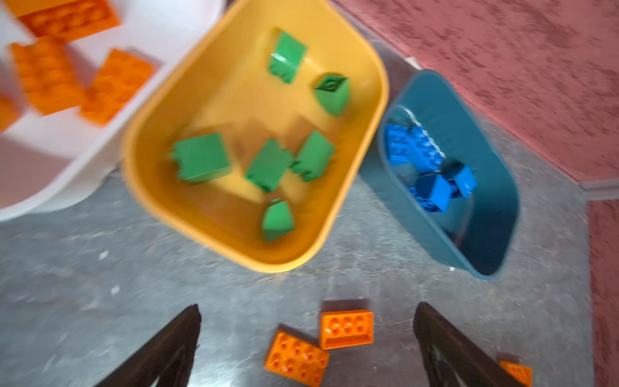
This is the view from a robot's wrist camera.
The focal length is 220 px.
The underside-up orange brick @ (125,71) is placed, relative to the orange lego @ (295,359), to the left in this shot.
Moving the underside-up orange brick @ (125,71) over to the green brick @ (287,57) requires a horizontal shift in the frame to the right.
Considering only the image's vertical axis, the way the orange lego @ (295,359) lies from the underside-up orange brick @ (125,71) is down.
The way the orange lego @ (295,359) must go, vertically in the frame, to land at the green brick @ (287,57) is up.
